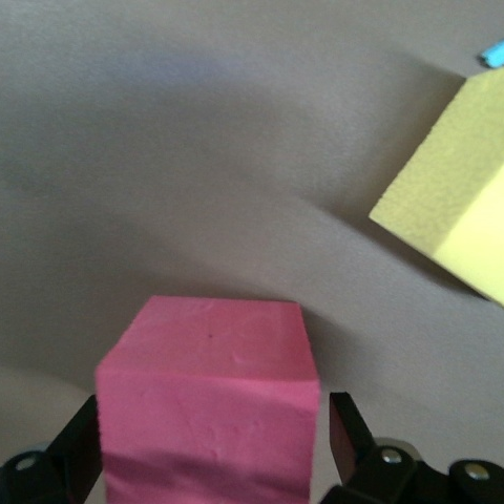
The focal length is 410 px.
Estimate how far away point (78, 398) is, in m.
0.18
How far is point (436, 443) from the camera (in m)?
0.18
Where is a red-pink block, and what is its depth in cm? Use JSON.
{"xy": [209, 389], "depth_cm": 10.7}
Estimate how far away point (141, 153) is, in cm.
15.0
